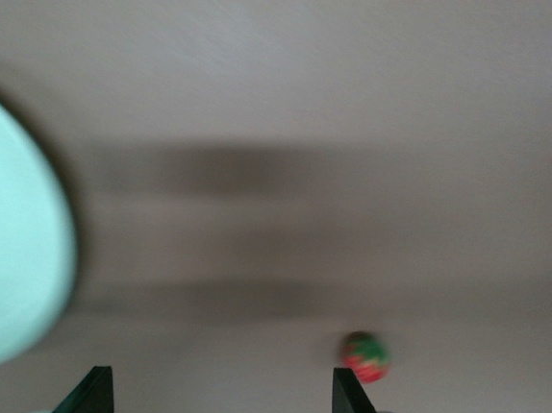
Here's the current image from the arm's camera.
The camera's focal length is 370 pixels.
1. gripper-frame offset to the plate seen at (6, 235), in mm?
left 138 / up 56 / forward 68
